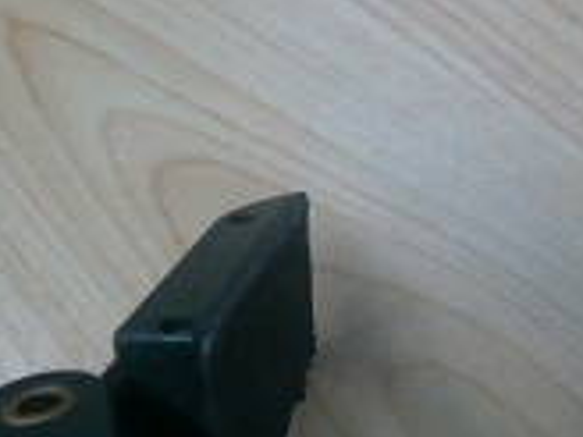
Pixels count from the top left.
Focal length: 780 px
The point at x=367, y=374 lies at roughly 110 millimeters from the camera.
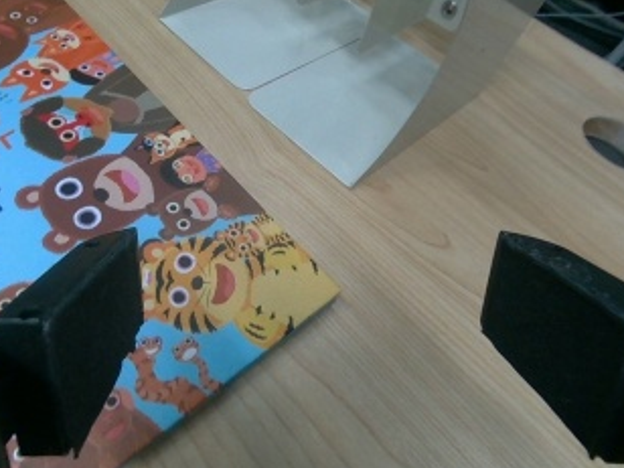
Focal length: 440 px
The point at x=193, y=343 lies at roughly 158 millimeters from the camera.
